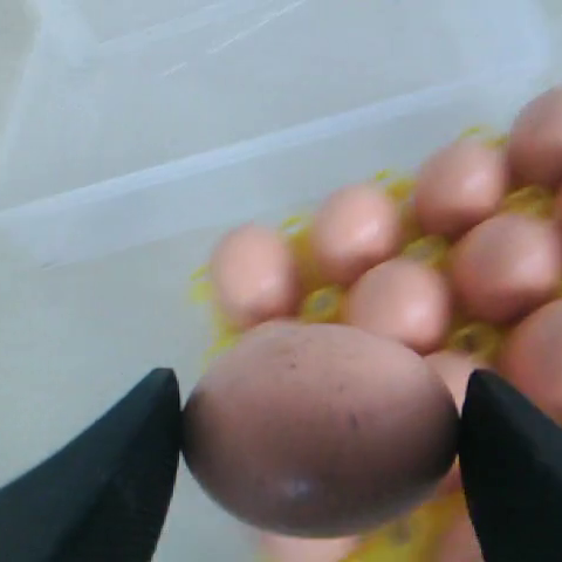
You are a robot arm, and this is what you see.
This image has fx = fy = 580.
1. If the robot grabbed the smooth pinkish-brown egg near (356, 228) when it meant to grab the brown egg near (507, 264), did it err to the right or left?
Options: right | left
left
2. Suppose a gust pushed the smooth pinkish-brown egg near (356, 228) leftward in the camera's view. Would that bring it nearer to the brown egg near (507, 264) side to side?
Options: no | yes
no
